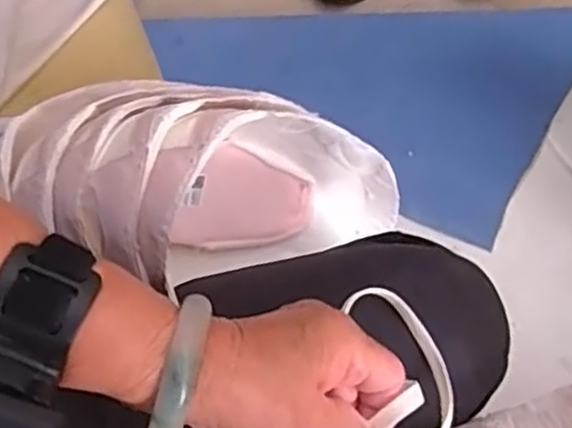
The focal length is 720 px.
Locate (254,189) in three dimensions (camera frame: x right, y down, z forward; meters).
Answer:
(-0.024, -0.019, 0.534)

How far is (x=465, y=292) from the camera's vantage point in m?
0.389

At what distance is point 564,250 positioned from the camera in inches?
31.41

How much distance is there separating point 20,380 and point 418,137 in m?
0.650

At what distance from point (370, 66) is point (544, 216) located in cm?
26.6

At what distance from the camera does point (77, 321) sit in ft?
0.882

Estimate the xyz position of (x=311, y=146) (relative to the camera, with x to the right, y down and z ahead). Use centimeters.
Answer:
(1.9, -4.9, 51.7)

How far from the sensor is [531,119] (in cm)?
82.8

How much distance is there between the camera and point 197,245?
52.6cm

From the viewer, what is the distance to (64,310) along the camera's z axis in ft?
0.880

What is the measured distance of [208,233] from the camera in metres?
0.528

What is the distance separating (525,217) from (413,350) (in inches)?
18.98

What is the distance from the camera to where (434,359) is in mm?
366

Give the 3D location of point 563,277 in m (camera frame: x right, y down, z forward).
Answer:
(0.299, 0.068, 0.781)

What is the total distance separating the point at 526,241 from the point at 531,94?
0.563 feet

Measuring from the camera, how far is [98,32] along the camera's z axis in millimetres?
934

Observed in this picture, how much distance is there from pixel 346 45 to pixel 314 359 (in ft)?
2.047

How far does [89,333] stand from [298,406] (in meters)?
0.087
